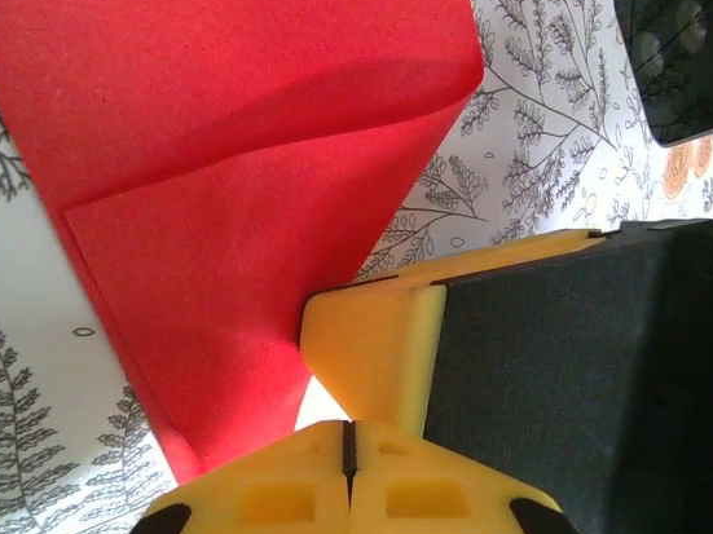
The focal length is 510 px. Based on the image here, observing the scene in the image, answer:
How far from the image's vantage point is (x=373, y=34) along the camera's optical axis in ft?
0.359

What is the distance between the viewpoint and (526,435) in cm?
8.4

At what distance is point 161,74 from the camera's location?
83 mm

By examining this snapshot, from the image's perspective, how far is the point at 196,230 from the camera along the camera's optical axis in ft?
0.302

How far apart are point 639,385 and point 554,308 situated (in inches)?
0.72

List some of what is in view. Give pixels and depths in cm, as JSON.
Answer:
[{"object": "red paper", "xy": [221, 144], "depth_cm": 9.3}]

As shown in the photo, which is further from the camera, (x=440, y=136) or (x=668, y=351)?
(x=440, y=136)

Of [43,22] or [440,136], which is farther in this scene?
[440,136]

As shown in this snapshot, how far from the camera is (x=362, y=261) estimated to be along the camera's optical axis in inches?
4.87

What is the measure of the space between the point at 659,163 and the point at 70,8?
0.839 ft

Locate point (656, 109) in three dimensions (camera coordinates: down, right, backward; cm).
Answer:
(-3.7, 7.1, -11.9)

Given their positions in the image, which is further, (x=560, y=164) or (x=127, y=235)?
(x=560, y=164)

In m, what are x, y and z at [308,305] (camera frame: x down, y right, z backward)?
(0.009, -0.011, -0.112)

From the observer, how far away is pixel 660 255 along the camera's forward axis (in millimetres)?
78

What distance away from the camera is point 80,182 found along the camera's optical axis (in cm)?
7.8

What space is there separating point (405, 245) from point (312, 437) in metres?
0.065

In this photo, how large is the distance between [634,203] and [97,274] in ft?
0.765

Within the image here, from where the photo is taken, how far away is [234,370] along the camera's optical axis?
10.5 cm
